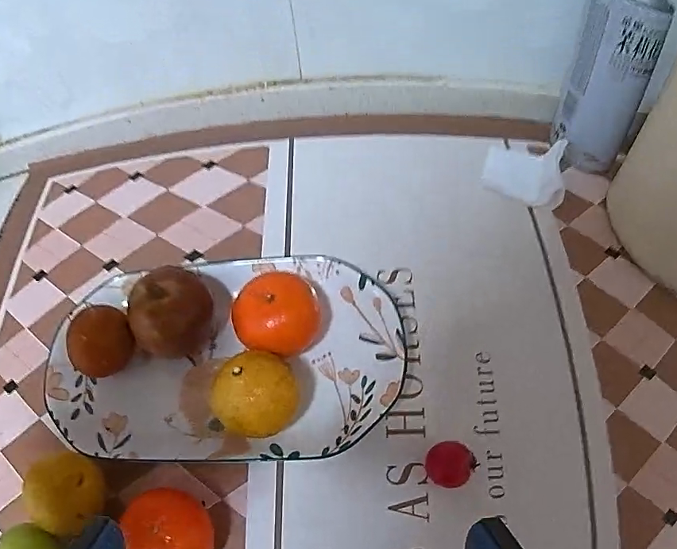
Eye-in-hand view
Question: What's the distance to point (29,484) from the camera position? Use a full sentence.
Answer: Measured from the camera, point (29,484) is 0.256 metres away.

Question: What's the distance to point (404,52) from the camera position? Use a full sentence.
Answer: Measured from the camera, point (404,52) is 0.472 metres away.

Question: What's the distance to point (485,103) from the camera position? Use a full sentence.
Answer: Measured from the camera, point (485,103) is 0.511 metres away.

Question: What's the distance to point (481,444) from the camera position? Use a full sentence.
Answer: Measured from the camera, point (481,444) is 0.321 metres away.

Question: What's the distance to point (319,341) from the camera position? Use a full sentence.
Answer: Measured from the camera, point (319,341) is 0.362 metres away.

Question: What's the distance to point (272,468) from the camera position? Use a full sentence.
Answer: Measured from the camera, point (272,468) is 0.316 metres away.

